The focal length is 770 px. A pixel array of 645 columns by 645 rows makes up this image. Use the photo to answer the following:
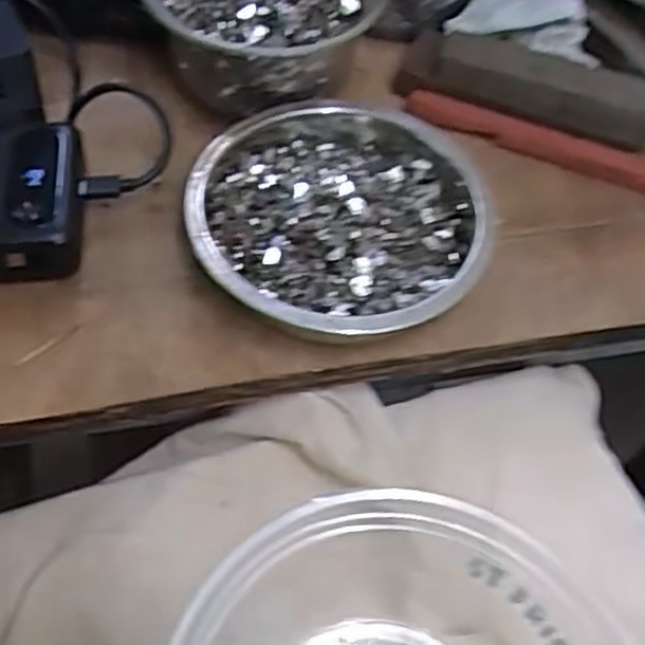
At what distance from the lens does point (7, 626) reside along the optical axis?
0.27m

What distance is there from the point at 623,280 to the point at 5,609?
27.4 cm

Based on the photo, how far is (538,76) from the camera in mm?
372

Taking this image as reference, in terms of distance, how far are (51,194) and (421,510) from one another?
193 millimetres

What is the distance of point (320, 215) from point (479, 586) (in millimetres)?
151

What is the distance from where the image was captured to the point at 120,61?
0.40 metres

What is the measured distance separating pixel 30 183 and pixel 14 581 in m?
0.15

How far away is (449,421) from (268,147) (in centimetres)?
14.6

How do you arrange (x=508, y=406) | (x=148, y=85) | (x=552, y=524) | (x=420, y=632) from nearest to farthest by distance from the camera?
(x=420, y=632) < (x=552, y=524) < (x=508, y=406) < (x=148, y=85)

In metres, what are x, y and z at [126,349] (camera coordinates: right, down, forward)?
(-0.077, 0.010, 0.298)

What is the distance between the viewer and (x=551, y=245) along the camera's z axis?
1.118 feet

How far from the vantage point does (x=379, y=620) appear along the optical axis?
281 mm

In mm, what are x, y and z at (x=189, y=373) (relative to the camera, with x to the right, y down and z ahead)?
(-51, 19, 294)

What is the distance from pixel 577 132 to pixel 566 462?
0.515ft

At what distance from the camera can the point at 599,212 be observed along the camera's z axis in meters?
0.36

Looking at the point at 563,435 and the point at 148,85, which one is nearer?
the point at 563,435

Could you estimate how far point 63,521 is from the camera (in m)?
0.29

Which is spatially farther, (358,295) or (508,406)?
(508,406)

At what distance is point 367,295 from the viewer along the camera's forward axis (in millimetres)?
296

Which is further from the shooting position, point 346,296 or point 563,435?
point 563,435

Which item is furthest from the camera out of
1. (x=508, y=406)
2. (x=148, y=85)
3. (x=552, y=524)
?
(x=148, y=85)

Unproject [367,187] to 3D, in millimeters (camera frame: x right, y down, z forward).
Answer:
(19, -56, 317)

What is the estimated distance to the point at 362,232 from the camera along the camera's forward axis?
11.83 inches
